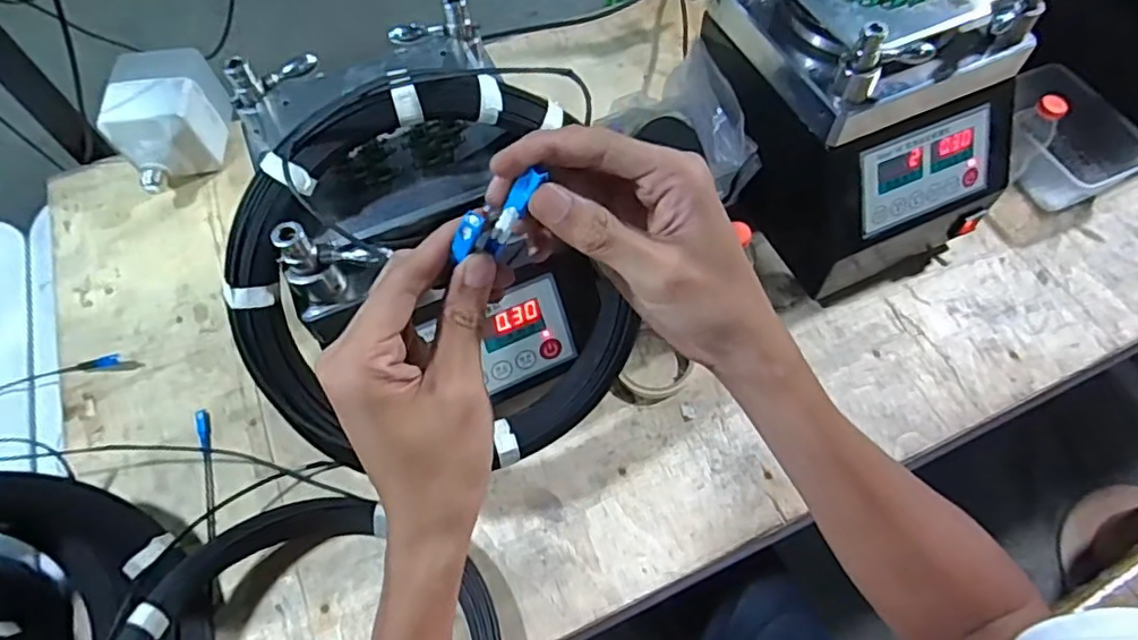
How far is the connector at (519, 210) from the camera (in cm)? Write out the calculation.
Edges: (538, 168), (496, 239)
True size ≈ 3.5 cm
Size in the image = √((538 - 496)² + (239 - 168)²) = 82 px
Focal length ≈ 650 px
Distance from the camera = focal length · true size / size in the image = 650 · 3.5 / 82 = 27.7 cm
